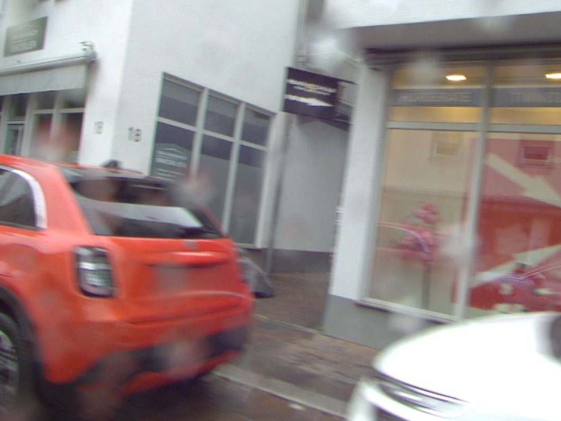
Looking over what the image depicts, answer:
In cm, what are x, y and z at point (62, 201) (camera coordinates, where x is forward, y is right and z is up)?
(318, -124, 5)

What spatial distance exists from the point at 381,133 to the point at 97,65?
5.08m

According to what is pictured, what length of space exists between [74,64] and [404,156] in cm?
557

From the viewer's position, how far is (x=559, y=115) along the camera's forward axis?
6.07 metres

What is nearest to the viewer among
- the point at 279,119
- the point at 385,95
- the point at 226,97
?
the point at 385,95

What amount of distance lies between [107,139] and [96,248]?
5938mm

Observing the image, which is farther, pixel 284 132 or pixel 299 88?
pixel 284 132

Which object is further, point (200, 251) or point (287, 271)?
point (287, 271)

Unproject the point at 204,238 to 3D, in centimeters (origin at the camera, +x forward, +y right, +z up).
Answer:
(362, -50, -18)

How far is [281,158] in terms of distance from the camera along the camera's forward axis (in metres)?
11.2

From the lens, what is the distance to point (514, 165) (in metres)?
6.30

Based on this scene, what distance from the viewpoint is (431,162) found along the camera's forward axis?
6.82m

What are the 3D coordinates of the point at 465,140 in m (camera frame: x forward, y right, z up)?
(6.66, 2.33, 0.83)

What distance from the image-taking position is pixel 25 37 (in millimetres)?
10968

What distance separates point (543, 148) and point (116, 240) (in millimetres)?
5096

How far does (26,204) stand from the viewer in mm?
3211

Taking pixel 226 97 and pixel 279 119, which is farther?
pixel 279 119

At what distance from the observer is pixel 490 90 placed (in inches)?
219

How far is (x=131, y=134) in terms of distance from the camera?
28.3 feet

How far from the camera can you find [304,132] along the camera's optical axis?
11.7 m

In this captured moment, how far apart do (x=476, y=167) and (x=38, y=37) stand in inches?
332

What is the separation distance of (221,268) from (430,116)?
4.23 m

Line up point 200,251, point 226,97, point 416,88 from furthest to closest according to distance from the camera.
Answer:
1. point 226,97
2. point 416,88
3. point 200,251
